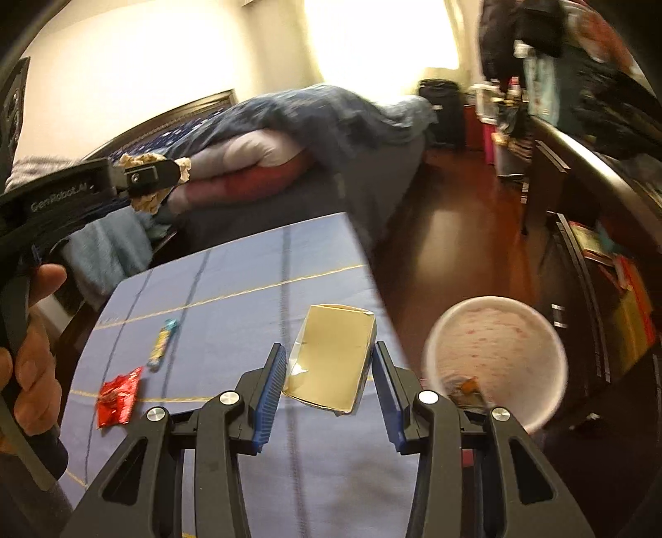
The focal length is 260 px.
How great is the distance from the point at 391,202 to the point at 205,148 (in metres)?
0.75

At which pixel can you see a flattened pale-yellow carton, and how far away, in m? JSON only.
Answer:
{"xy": [331, 356], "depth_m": 0.116}

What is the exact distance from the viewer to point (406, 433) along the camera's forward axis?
64 millimetres

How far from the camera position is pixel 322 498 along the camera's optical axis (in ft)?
0.48

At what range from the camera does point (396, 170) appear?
1.02m

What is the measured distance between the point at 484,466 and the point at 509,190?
77.21 inches

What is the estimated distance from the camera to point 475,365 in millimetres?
446

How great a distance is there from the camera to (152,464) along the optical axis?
0.04m

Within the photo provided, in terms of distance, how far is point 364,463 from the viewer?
16.4cm

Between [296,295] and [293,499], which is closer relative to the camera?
[293,499]

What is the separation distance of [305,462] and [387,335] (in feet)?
0.48

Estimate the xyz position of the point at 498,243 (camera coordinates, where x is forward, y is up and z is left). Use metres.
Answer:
(1.037, 0.203, -0.848)

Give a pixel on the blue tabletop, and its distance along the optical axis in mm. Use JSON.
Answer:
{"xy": [232, 290], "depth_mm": 356}

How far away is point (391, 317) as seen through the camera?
2.901ft

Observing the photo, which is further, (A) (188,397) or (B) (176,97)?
(B) (176,97)

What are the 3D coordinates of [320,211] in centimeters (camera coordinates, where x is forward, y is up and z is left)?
(55.1, 16.3, 1.5)

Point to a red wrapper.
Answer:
(117,396)

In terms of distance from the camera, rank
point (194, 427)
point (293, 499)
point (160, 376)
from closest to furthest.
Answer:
point (194, 427)
point (293, 499)
point (160, 376)

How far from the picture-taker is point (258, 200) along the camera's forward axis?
564 mm

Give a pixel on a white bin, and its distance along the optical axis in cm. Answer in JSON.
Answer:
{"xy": [497, 360], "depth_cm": 40.1}

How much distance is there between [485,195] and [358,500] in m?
1.76

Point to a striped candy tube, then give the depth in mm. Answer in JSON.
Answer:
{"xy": [162, 344], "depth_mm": 290}
